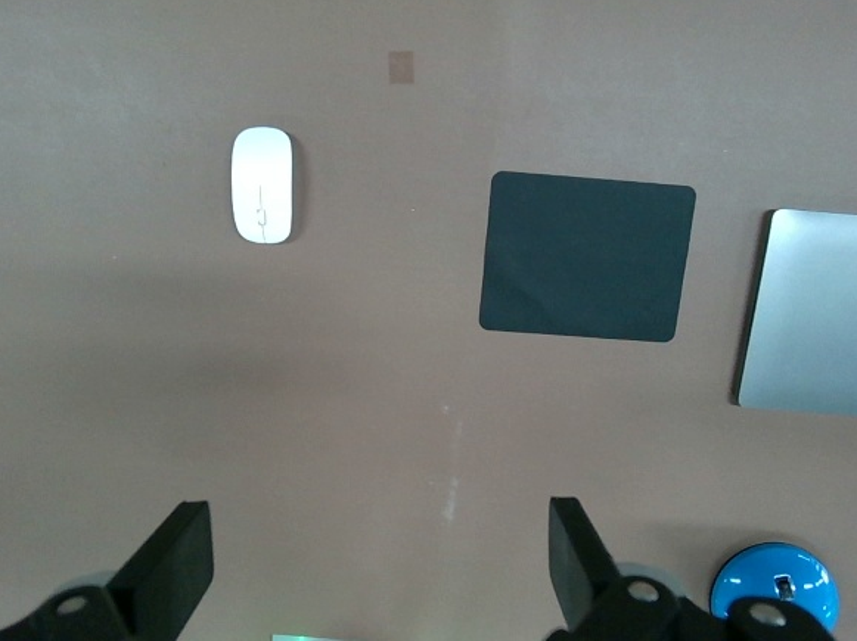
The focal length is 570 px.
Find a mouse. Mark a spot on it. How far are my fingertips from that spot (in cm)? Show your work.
Where the fingertips would meet: pixel (383, 509), depth ≈ 16.4 cm
Mouse: pixel (261, 155), depth ≈ 55.5 cm
Ahead = object depth - fingertip depth = 55.5 - 16.4 = 39.1 cm
Right of the fingertips ≈ -14.3 cm
Down from the fingertips ≈ -19.7 cm
Straight-line distance = √(ahead² + right² + down²) = √(39.1² + (-14.3)² + (-19.7)²) = 46.1 cm
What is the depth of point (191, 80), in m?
0.550
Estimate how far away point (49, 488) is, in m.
0.625
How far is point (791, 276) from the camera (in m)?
0.582
